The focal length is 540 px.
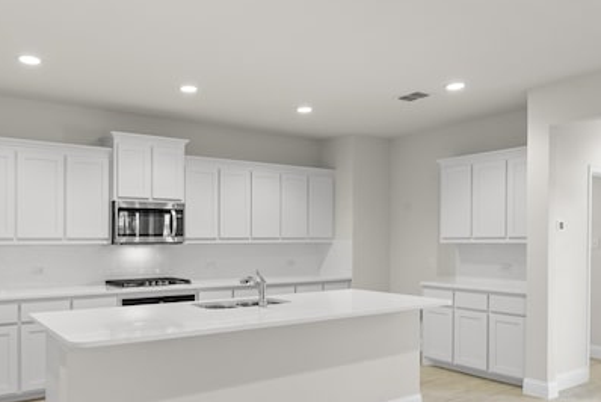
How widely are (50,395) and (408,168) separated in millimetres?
5229

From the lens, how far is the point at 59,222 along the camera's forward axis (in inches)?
192

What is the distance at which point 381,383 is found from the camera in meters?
4.06

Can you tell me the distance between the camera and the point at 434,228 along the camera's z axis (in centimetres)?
667

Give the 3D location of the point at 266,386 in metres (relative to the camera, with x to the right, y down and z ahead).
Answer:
(-0.22, 1.19, 3.41)

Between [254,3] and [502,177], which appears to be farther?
[502,177]

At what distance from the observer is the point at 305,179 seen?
22.4 feet

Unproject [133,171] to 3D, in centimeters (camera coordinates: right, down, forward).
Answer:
(-165, -29, 526)

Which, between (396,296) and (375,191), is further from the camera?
(375,191)

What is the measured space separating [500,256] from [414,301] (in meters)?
2.41

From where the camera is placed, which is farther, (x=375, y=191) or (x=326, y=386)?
(x=375, y=191)

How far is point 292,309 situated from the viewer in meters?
3.50

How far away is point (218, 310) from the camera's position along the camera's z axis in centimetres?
343

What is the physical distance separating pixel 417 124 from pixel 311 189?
1462 mm

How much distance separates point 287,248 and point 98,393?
14.5ft

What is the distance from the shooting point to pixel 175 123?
19.9ft

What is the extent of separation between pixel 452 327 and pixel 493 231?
1064 millimetres

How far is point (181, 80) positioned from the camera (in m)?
4.58

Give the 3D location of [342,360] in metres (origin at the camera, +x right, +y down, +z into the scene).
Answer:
(0.29, 1.14, 3.83)

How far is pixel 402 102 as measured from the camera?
5.44 metres

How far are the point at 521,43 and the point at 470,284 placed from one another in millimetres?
2743

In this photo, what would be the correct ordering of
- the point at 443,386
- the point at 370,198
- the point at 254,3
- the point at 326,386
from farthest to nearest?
the point at 370,198 → the point at 443,386 → the point at 326,386 → the point at 254,3

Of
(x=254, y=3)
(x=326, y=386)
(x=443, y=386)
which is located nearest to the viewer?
(x=254, y=3)
